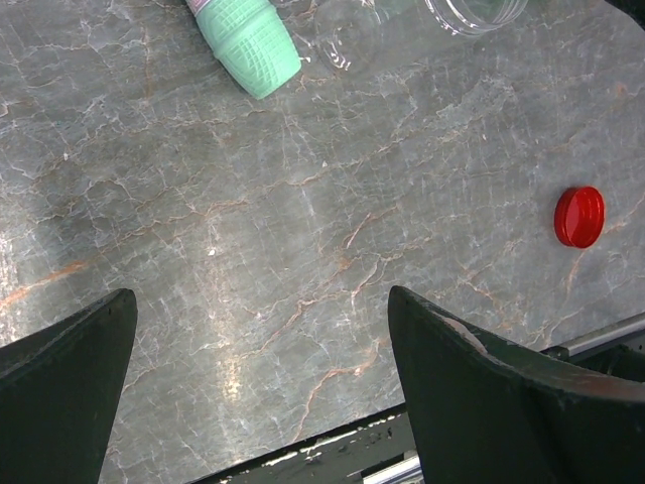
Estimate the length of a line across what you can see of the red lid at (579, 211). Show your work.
Real size ~ 6.3 cm
Edges: (579, 188), (579, 248)
Apparent size = 248 - 188 = 60 px
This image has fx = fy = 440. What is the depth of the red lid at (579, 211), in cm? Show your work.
Depth = focal length * real size / apparent size = 440 * 6.3 / 60 = 46.2 cm
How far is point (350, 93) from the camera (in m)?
0.325
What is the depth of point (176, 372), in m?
0.293
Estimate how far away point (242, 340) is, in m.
0.310
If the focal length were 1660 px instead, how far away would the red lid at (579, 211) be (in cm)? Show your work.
Depth = focal length * real size / apparent size = 1660 * 6.3 / 60 = 174.3 cm
